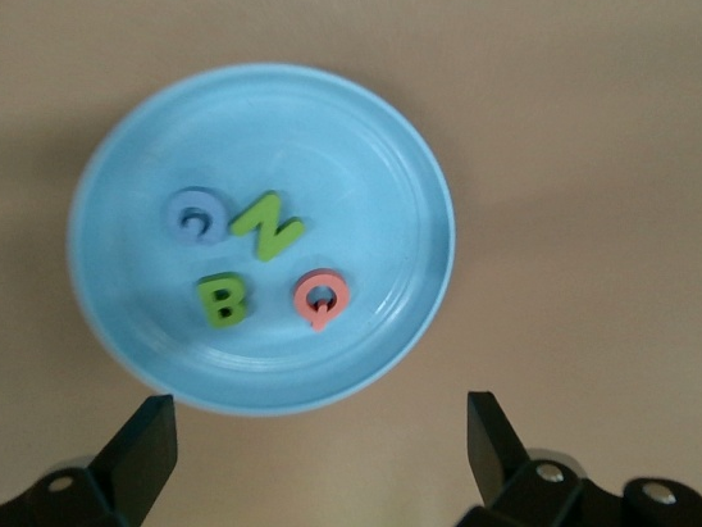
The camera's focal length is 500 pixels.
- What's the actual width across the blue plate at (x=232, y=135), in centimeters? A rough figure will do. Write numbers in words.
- Nineteen centimetres
